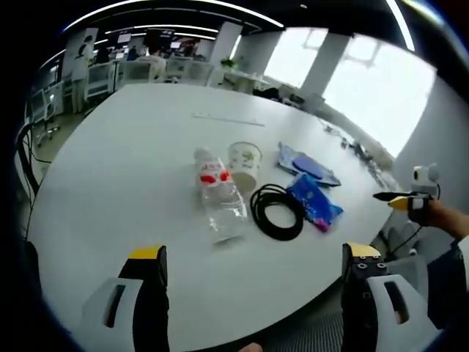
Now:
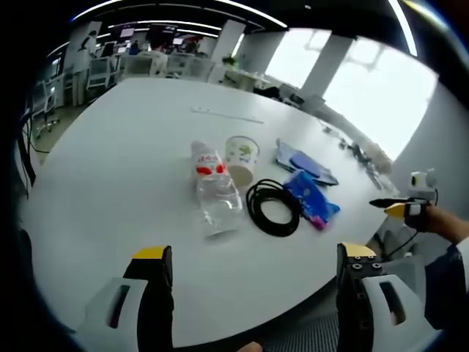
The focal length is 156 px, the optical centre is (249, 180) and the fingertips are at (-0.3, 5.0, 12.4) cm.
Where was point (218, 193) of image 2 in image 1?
[223, 201]
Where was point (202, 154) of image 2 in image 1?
[206, 162]
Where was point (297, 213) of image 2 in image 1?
[300, 216]
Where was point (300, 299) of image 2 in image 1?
[305, 302]
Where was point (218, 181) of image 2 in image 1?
[223, 189]
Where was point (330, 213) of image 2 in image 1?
[333, 214]
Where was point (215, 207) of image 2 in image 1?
[220, 214]
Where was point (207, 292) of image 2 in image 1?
[213, 298]
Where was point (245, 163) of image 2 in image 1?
[248, 169]
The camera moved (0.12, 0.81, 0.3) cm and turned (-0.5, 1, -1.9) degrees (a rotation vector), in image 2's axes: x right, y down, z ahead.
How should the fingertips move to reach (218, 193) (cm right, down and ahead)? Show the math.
Same point in image 1: (223, 201)
Lens distortion: small
Corrected for the turn = (223, 201) rotated by (0.5, -1, 1.9) degrees = (220, 199)
Disparity in y = 199 - 193 = 6 px, too small to triangulate
Depth by eye: about 21.4 cm
Right of the camera = (x - centre x) * depth / focal length = (218 - 249) * 21.4 / 156 = -4.3 cm
Down from the camera = (y - centre y) * depth / focal length = (193 - 180) * 21.4 / 156 = 1.8 cm
Offset = (right, down, depth) - fingertips = (-4.3, 1.8, 21.4) - (-0.3, 5.0, 12.4) = (-4.0, -3.2, 9.0) cm
Would closing now pinch that exact spot? no
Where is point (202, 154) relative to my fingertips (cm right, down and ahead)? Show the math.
Same point in image 1: (206, 162)
Lens distortion: small
Corrected for the turn = (206, 162) rotated by (0.5, -1, 1.9) degrees = (204, 159)
Disparity in y = 159 - 154 = 5 px, too small to triangulate
Depth by eye: about 24.2 cm
Right of the camera: about -7.6 cm
Down from the camera: about -4.3 cm
Offset = (right, down, depth) - fingertips = (-7.6, -4.3, 24.2) - (-0.3, 5.0, 12.4) = (-7.3, -9.3, 11.8) cm
Would closing now pinch that exact spot? no
